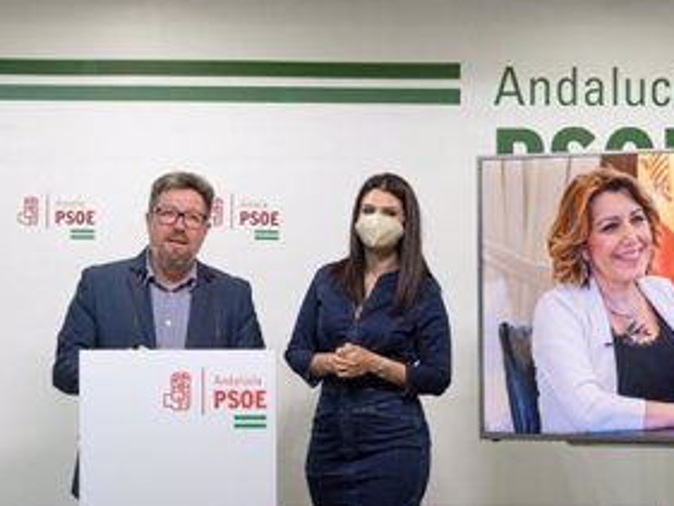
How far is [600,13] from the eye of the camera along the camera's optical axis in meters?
6.85

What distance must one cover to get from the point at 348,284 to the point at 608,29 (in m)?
1.65

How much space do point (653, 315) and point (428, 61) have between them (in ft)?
5.39

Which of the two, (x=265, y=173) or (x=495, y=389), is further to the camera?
(x=265, y=173)

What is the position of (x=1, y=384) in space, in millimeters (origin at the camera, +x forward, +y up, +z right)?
(6545, -456, -1159)

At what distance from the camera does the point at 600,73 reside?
22.4ft

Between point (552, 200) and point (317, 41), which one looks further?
point (317, 41)

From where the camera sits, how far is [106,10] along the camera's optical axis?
262 inches

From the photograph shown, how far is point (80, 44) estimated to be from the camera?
6.64 meters

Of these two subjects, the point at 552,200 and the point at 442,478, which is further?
the point at 442,478

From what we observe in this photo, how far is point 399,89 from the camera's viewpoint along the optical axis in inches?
265

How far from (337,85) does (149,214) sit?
133 cm

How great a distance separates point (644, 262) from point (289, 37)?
5.80 feet

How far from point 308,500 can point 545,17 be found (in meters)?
1.89

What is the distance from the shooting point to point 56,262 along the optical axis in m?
6.57

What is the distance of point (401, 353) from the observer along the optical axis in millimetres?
5702

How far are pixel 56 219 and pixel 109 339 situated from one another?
3.66 feet

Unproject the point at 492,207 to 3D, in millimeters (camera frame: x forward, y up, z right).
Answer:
(5596, 132, 450)

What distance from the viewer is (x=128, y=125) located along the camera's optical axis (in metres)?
6.64

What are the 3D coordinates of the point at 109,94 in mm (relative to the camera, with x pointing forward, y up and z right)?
(6634, 552, -792)

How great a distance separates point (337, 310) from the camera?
576 centimetres
